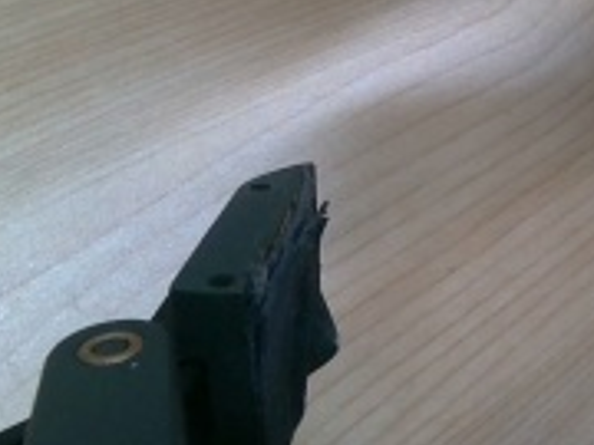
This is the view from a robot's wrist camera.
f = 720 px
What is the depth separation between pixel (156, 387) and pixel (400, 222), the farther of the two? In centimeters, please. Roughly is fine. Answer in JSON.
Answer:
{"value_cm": 11}
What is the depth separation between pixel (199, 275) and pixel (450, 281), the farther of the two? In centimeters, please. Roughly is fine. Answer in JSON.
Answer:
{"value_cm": 9}
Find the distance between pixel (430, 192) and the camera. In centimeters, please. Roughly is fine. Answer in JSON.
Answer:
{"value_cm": 18}
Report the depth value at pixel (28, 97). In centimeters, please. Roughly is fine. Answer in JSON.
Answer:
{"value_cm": 17}
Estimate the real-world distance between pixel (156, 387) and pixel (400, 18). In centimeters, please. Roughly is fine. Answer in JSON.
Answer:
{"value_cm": 15}
